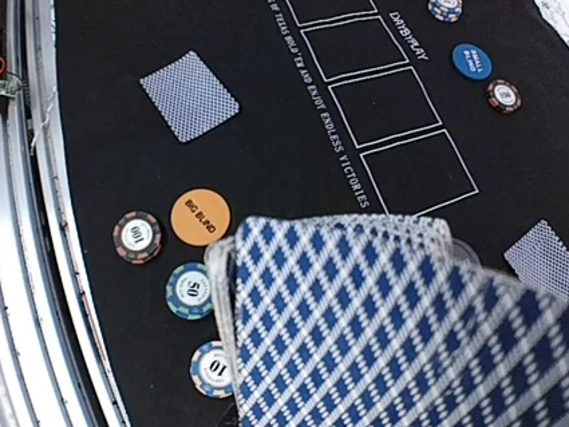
Looking at this photo, what's the depth of point (137, 109), in cm? Just the number.
=> 39.8
Which is nearer in depth, point (117, 419) or point (72, 75)?
=> point (117, 419)
Camera-to-point (62, 18) range, in cm? Just the number.
=> 42.9
At what distance from the camera does point (297, 147) appear, in cm? Just the number.
=> 39.9
Point (363, 130): more than 24 centimeters from the lens or not? Return a boolean.
=> true
From this vantage point, how far off is point (38, 170), in cm? Just the number.
=> 38.5
Work out how far point (72, 75) is from point (62, 18). In cm, please. Just the number.
=> 8.7
